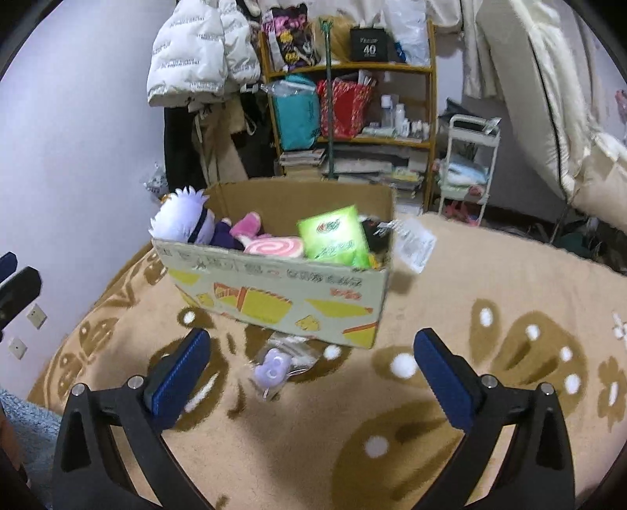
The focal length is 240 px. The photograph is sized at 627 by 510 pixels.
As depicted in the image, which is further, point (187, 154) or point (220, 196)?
point (187, 154)

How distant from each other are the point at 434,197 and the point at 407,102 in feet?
1.567

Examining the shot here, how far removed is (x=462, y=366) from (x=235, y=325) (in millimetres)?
251

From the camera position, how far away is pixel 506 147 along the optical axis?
841 mm

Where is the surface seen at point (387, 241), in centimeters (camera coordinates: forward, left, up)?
(23.0, -7.4, 1.8)

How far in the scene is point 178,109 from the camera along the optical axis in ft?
2.506

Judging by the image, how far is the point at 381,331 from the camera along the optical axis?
0.814 ft

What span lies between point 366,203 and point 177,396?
0.266 meters

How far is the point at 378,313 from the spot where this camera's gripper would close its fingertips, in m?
0.081

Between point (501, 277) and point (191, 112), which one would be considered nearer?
point (501, 277)

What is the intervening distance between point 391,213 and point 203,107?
0.989m

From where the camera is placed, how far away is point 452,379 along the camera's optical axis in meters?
0.066

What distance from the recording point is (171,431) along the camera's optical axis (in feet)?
0.566

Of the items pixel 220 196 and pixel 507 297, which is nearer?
pixel 507 297

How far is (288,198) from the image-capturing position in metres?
0.307

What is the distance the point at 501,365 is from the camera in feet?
0.609

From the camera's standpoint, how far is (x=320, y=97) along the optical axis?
823 mm

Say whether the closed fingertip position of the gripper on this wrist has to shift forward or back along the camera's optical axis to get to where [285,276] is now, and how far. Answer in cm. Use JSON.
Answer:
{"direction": "forward", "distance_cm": 6.0}

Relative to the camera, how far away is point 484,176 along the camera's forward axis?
0.732 metres

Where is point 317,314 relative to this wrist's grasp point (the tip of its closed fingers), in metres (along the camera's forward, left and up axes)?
(0.083, -0.003, -0.011)

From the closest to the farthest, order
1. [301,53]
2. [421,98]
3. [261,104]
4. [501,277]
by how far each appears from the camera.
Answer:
[501,277] < [301,53] < [421,98] < [261,104]

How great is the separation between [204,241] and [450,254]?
339 millimetres

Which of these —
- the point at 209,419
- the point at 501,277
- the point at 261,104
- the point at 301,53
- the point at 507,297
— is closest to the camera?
the point at 209,419

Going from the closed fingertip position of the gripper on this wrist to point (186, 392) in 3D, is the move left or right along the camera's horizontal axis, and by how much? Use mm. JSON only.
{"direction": "left", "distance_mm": 49}

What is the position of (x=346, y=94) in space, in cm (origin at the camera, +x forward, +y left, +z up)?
(78.0, -13.3, 65.0)

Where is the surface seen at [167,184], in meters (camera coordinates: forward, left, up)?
(0.962, 0.690, 0.361)

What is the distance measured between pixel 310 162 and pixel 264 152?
0.897ft
